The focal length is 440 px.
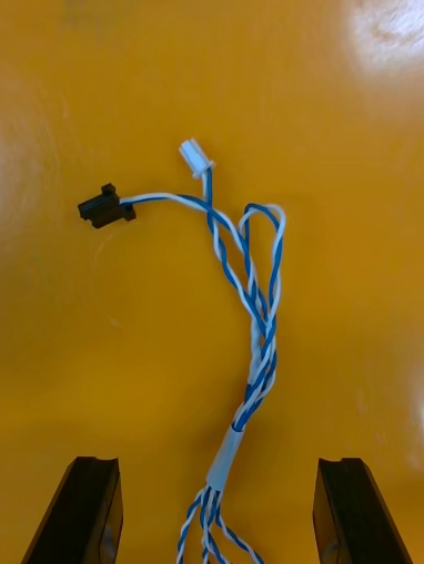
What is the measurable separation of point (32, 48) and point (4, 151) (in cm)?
2.6

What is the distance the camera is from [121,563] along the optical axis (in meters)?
0.148

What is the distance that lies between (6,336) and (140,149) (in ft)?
0.211

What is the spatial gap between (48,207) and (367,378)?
10.0 centimetres

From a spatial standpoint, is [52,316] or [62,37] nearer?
[62,37]

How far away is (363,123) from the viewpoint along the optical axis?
10.6cm

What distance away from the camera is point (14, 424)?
132mm

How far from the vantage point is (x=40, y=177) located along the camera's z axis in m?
0.110

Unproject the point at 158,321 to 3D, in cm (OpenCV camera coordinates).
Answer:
(-1.5, 1.1, 12.2)

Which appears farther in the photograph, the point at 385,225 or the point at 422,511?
the point at 422,511

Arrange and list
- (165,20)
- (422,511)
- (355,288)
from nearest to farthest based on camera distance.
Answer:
1. (165,20)
2. (355,288)
3. (422,511)

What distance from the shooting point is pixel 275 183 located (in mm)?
110

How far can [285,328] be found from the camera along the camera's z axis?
123mm

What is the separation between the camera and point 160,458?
0.445 ft

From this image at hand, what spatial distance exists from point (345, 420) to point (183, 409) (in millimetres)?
48

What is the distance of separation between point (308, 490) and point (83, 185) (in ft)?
0.371

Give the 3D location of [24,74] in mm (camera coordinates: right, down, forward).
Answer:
(-45, -50, 103)

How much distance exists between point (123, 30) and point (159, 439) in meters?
0.112

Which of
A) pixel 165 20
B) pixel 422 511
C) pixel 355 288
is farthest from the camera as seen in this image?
pixel 422 511

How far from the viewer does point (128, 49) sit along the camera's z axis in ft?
0.332

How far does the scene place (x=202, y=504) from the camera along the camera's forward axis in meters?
0.135

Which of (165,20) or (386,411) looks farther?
(386,411)

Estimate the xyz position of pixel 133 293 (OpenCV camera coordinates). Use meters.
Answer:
(-0.021, 0.003, 0.119)
